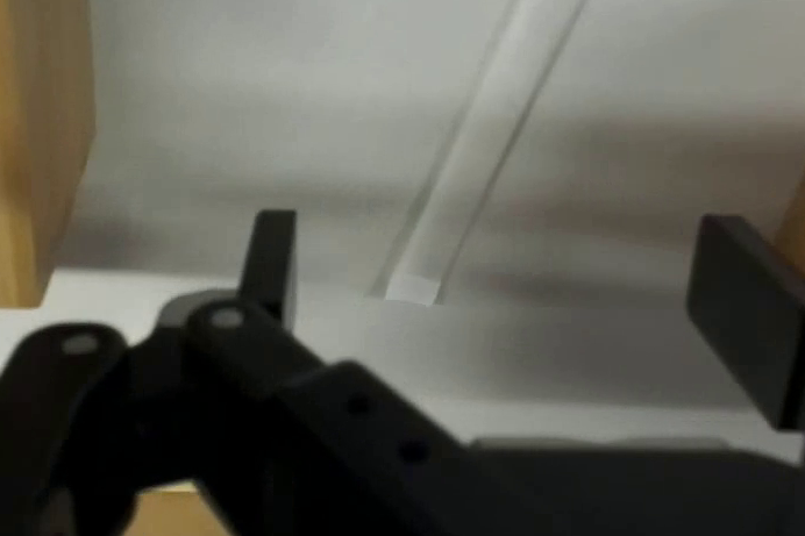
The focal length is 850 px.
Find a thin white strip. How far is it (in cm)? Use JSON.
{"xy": [501, 84], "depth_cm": 20.9}
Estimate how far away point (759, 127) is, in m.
0.222
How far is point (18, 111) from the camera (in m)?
0.133
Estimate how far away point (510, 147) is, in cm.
22.0
